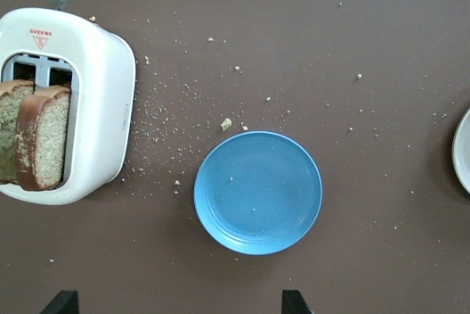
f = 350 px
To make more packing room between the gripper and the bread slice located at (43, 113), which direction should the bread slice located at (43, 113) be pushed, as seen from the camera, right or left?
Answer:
Left.
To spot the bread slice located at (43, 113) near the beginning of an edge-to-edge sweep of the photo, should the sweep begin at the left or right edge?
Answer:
Left.
